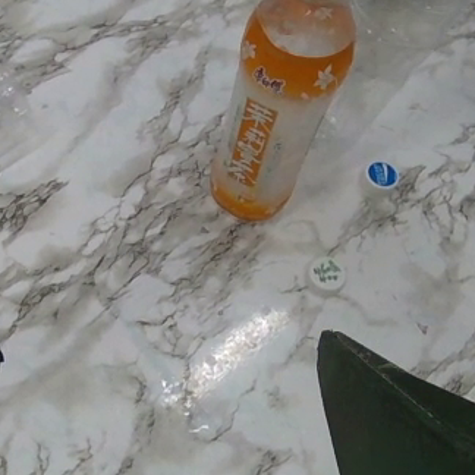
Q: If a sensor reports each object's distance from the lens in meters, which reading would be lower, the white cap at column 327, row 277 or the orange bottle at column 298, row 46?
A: the orange bottle
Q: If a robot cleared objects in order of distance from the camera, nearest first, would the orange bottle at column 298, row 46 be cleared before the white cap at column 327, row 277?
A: yes
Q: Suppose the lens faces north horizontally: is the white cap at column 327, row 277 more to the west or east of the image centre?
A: east
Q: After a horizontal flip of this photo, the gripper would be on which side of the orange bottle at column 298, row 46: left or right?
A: right
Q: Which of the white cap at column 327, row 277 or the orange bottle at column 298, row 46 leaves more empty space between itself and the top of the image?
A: the white cap
